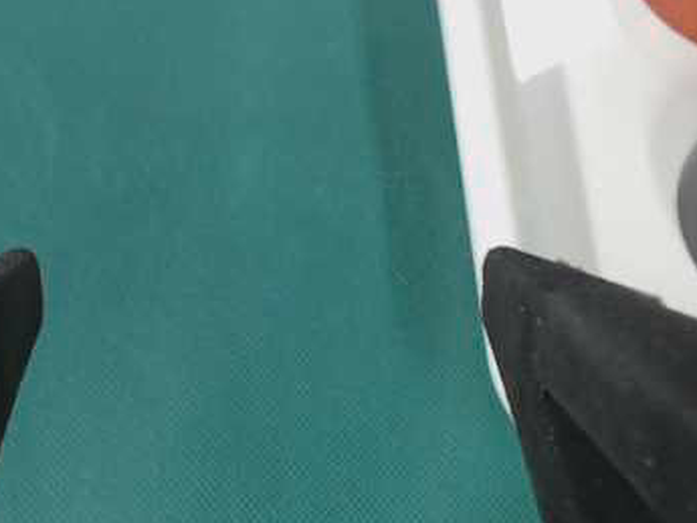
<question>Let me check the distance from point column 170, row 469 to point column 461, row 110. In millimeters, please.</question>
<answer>102 millimeters</answer>
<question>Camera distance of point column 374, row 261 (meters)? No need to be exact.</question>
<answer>0.31 meters</answer>
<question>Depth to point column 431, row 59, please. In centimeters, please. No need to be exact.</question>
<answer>34 centimeters</answer>
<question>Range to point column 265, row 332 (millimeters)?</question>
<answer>303 millimeters</answer>
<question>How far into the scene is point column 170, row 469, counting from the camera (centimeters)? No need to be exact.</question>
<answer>29 centimeters</answer>
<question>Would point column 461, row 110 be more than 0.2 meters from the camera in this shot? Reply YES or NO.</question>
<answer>YES</answer>
